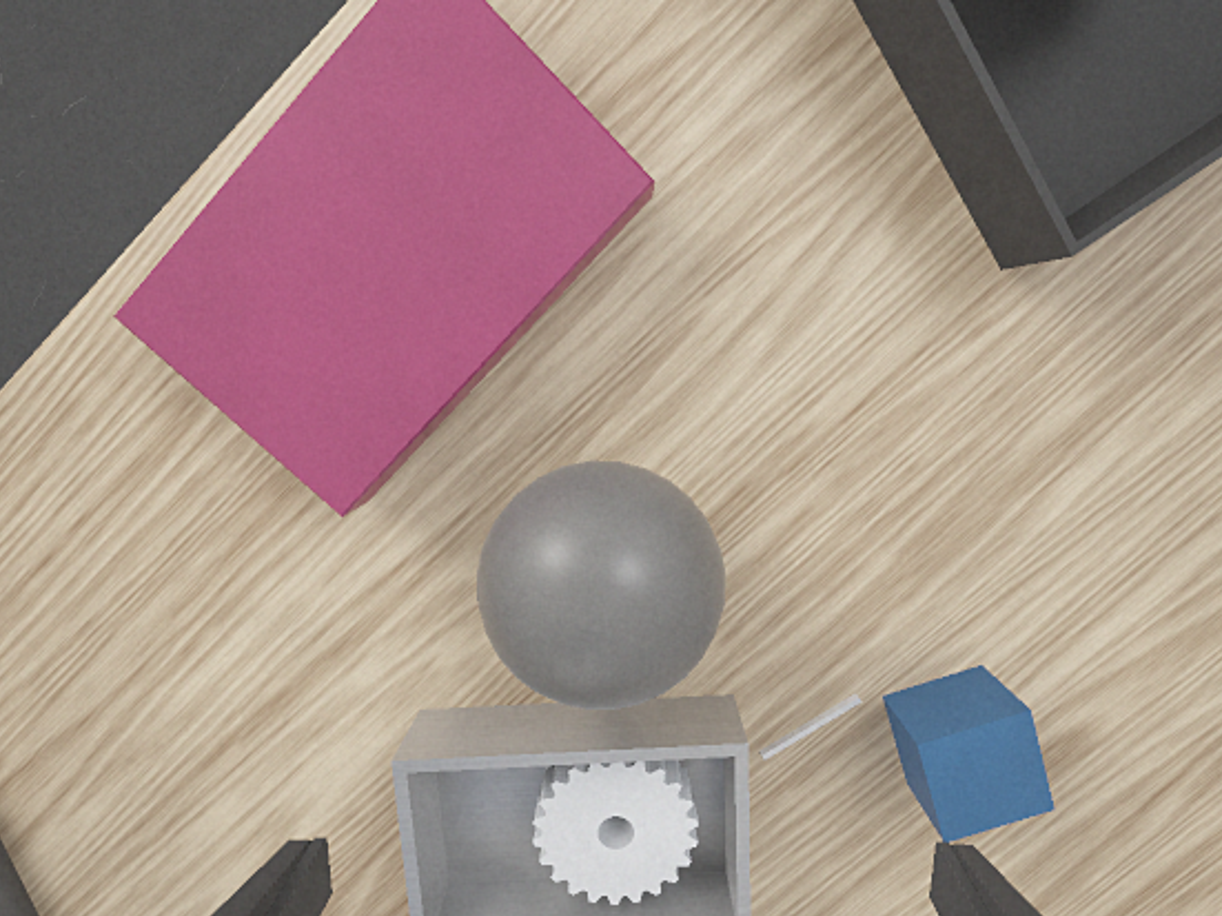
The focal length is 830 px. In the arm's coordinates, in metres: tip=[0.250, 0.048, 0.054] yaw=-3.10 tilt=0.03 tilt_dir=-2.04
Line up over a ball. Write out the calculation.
Ball: at (602, 584)
Spot straight below the gripper: (629, 562)
Error right in the picture ≈ -0.006 m
Error up in the picture ≈ -0.005 m
Picture right, in the arm's axes = (cos(yaw), sin(yaw)) = (cos(-3.10), sin(-3.10)) = (-0.999, -0.042)
Picture up, in the arm's axes = (-sin(yaw), cos(yaw)) = (0.042, -0.999)
Move = error right * picture right + error up * picture up = -0.006 * (-0.999, -0.042) + (-0.005) * (0.042, -0.999) = (0.006, 0.005) m
Target = tip + move = (0.250, 0.048) + (0.006, 0.005) = (0.256, 0.053) m
Length of the move = sqrt(0.006^2 + 0.005^2) = 0.008 m
Already lined up (within 0.02 m)? 0.008 < 0.02, so yes
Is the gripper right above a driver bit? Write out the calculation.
Driver bit: at (810, 726)
Spot straight below the gripper: (629, 562)
Error right in the picture ≈ 0.063 m
Error up in the picture ≈ -0.074 m
Picture right, in the arm's axes = (cos(yaw), sin(yaw)) = (cos(-3.10), sin(-3.10)) = (-0.999, -0.042)
Picture up, in the arm's axes = (-sin(yaw), cos(yaw)) = (0.042, -0.999)
Move = error right * picture right + error up * picture up = 0.063 * (-0.999, -0.042) + (-0.074) * (0.042, -0.999) = (-0.066, 0.071) m
Target = tip + move = (0.250, 0.048) + (-0.066, 0.071) = (0.184, 0.119) m
Length of the move = sqrt((-0.066)^2 + 0.071^2) = 0.097 m
Lined up (within 0.02 m)? 0.097 >= 0.02, so no
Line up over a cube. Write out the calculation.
Cube: at (970, 752)
Spot straight below the gripper: (629, 562)
Error right in the picture ≈ 0.104 m
Error up in the picture ≈ -0.066 m
Picture right, in the arm's axes = (cos(yaw), sin(yaw)) = (cos(-3.10), sin(-3.10)) = (-0.999, -0.042)
Picture up, in the arm's axes = (-sin(yaw), cos(yaw)) = (0.042, -0.999)
Move = error right * picture right + error up * picture up = 0.104 * (-0.999, -0.042) + (-0.066) * (0.042, -0.999) = (-0.107, 0.062) m
Target = tip + move = (0.250, 0.048) + (-0.107, 0.062) = (0.143, 0.110) m
Length of the move = sqrt((-0.107)^2 + 0.062^2) = 0.124 m
Already lined up (within 0.02 m)? 0.124 >= 0.02, so no
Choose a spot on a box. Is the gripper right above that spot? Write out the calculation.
Box: at (387, 242)
Spot straight below the gripper: (629, 562)
Error right in the picture ≈ -0.065 m
Error up in the picture ≈ 0.076 m
Picture right, in the arm's axes = (cos(yaw), sin(yaw)) = (cos(-3.10), sin(-3.10)) = (-0.999, -0.042)
Picture up, in the arm's axes = (-sin(yaw), cos(yaw)) = (0.042, -0.999)
Move = error right * picture right + error up * picture up = -0.065 * (-0.999, -0.042) + 0.076 * (0.042, -0.999) = (0.068, -0.073) m
Target = tip + move = (0.250, 0.048) + (0.068, -0.073) = (0.318, -0.025) m
Length of the move = sqrt(0.068^2 + (-0.073)^2) = 0.100 m
Lined up (within 0.02 m)? 0.100 >= 0.02, so no
